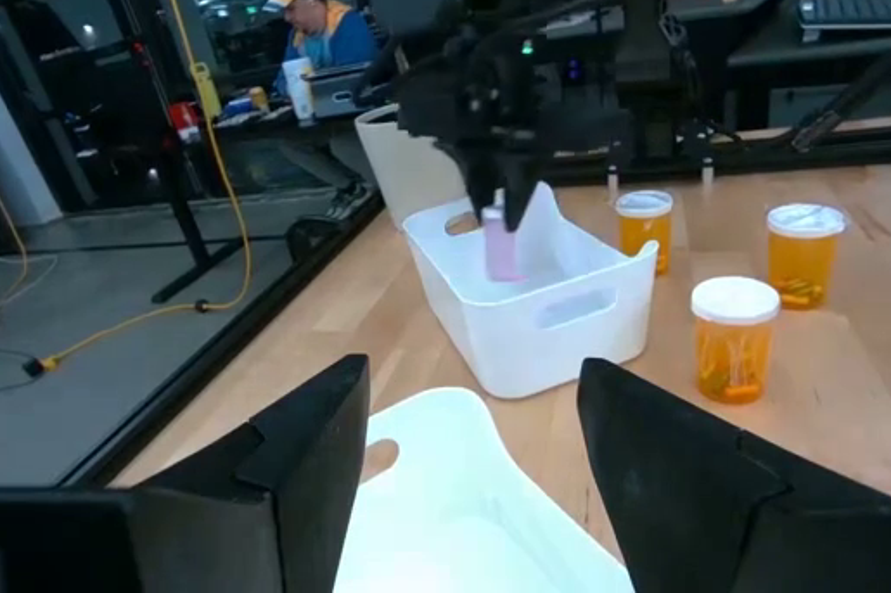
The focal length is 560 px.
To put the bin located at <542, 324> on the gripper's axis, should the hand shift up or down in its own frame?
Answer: down
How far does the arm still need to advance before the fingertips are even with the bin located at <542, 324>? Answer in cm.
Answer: 22.6
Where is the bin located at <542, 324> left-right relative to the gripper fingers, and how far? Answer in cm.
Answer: right by 6.1
